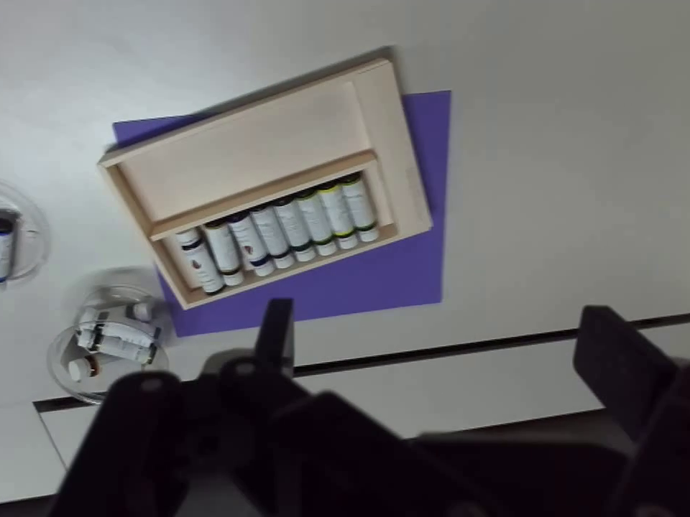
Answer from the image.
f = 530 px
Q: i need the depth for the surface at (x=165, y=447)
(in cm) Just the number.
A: 9.5
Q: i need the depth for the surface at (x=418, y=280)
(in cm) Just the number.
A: 64.3
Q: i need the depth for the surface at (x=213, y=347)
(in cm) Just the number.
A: 64.5
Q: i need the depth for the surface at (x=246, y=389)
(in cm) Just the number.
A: 10.7
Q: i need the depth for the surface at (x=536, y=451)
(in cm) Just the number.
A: 9.4
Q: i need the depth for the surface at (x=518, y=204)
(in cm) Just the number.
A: 61.1
